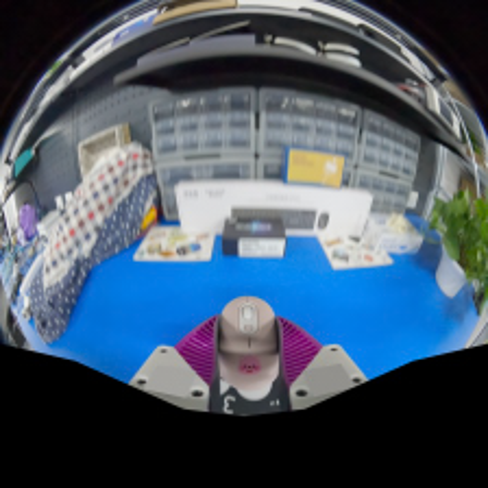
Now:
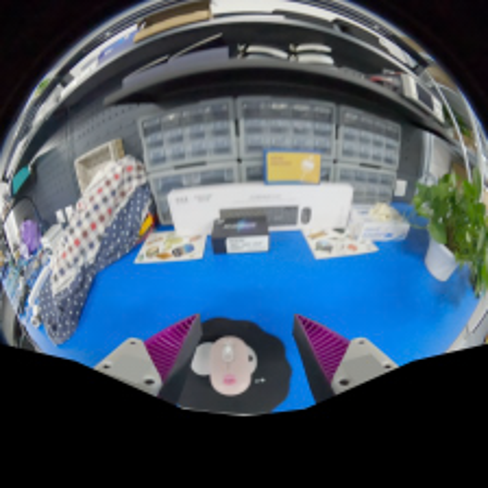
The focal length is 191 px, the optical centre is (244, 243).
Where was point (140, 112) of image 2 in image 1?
[152, 97]
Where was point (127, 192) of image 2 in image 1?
[131, 181]
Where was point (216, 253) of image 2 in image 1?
[226, 255]
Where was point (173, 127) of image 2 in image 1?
[187, 114]
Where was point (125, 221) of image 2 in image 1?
[126, 212]
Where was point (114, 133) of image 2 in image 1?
[122, 118]
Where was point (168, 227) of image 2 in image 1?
[173, 223]
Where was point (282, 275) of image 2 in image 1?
[298, 284]
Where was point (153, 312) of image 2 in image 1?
[153, 318]
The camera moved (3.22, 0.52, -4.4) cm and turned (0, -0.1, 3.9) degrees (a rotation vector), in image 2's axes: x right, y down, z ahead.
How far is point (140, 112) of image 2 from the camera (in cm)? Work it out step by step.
In image 1: (152, 97)
Lens distortion: too large to triangulate
Depth ≈ 50.6 cm
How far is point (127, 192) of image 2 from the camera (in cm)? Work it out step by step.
In image 1: (131, 181)
Lens distortion: too large to triangulate
Depth ≈ 53.2 cm
